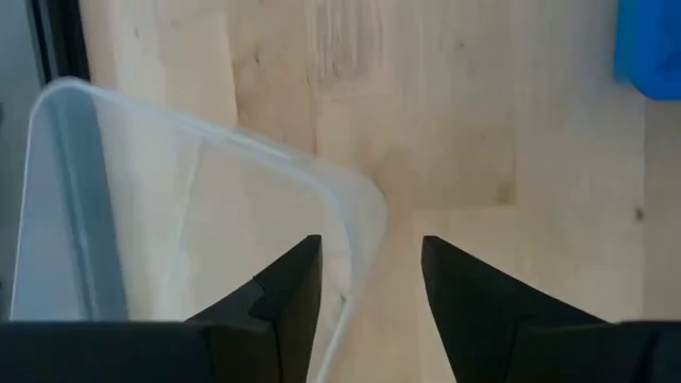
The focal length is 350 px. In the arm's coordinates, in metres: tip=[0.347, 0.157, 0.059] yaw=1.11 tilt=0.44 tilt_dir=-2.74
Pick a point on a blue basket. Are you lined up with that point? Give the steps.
Blue basket: at (649, 22)
Going straight down, the gripper lands at: (409, 225)
Offset right in the picture ≈ 0.073 m
Offset up in the picture ≈ 0.065 m
Picture right, in the arm's axes = (cos(yaw), sin(yaw)) = (cos(1.11), sin(1.11)) = (0.445, 0.896)
Picture up, in the arm's axes = (-sin(yaw), cos(yaw)) = (-0.896, 0.445)
Move = offset right * picture right + offset up * picture up = 0.073 * (0.445, 0.896) + 0.065 * (-0.896, 0.445) = (-0.026, 0.094) m
Target = tip + move = (0.347, 0.157) + (-0.026, 0.094) = (0.321, 0.251) m
Distance to move = sqrt((-0.026)^2 + 0.094^2) = 0.098 m
Lined up (within 0.02 m)? 0.098 >= 0.02, so no
